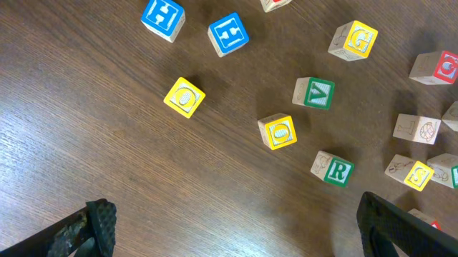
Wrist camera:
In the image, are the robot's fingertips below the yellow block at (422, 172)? Yes.
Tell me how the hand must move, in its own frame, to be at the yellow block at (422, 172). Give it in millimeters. Move the gripper 236 millimeters right, 98 millimeters down and 158 millimeters forward.
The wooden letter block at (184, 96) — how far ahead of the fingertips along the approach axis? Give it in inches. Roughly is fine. Still 6 inches.
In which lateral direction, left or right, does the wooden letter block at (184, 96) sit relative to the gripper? From what I can see, left.
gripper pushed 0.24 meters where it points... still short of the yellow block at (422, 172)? no
